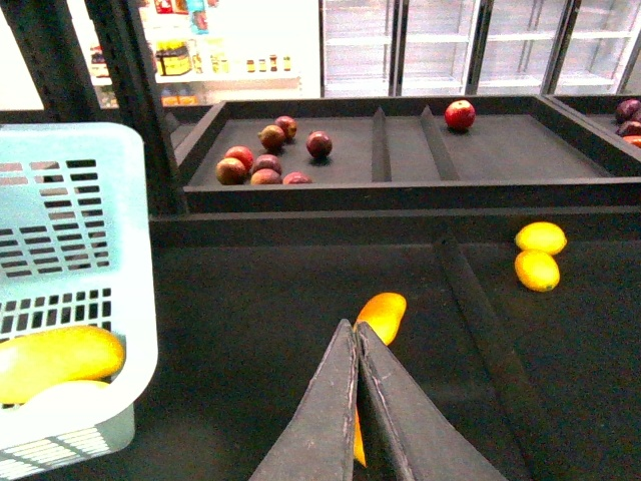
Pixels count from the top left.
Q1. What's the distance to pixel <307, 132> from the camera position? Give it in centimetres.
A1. 141.1 centimetres from the camera.

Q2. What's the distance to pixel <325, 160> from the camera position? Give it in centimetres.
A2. 118.6 centimetres from the camera.

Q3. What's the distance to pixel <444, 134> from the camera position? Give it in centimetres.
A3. 133.6 centimetres from the camera.

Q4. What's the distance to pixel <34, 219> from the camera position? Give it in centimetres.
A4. 41.4 centimetres from the camera.

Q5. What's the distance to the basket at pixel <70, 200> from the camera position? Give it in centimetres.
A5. 41.5 centimetres from the camera.

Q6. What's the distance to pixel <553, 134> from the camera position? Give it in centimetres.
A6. 133.3 centimetres from the camera.

